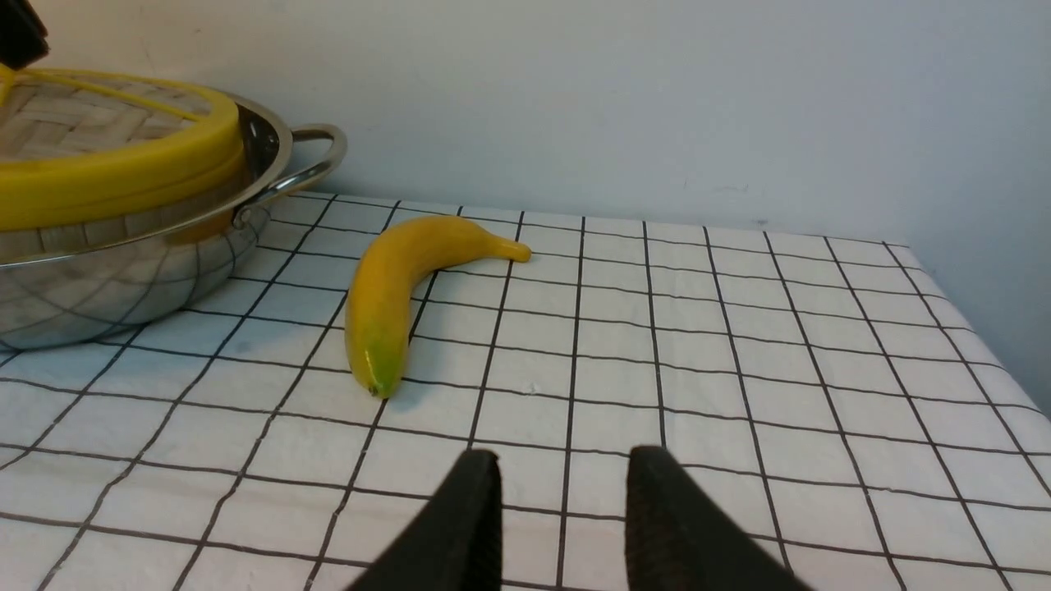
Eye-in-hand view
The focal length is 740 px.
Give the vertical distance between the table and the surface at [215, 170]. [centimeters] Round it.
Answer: 8
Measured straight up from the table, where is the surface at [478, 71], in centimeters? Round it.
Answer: 11
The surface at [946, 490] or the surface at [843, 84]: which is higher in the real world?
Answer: surface at [843, 84]
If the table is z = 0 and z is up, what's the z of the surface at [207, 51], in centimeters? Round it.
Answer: 10
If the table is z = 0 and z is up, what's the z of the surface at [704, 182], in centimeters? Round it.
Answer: 4
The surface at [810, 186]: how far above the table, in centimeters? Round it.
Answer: 4
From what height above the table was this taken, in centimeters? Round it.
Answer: 25
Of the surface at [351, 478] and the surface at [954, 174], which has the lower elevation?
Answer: surface at [351, 478]
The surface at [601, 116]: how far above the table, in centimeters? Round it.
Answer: 8
